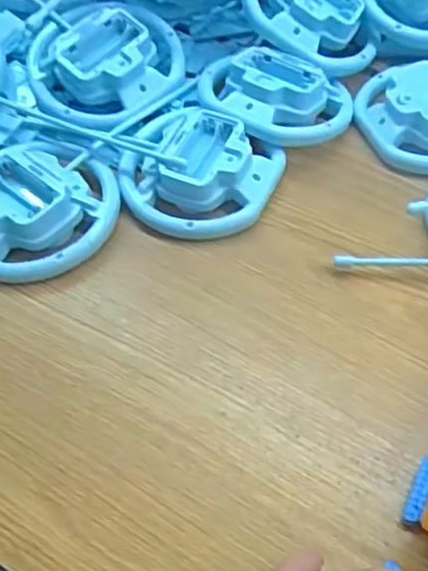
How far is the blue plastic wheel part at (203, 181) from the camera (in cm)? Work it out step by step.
Edges: (116, 173), (283, 173)
Physical size ≈ 10.6 cm
Apparent size = 283 - 116 = 167 px
Focal length ≈ 630 px
Distance = focal length · physical size / apparent size = 630 · 10.6 / 167 = 40.0 cm
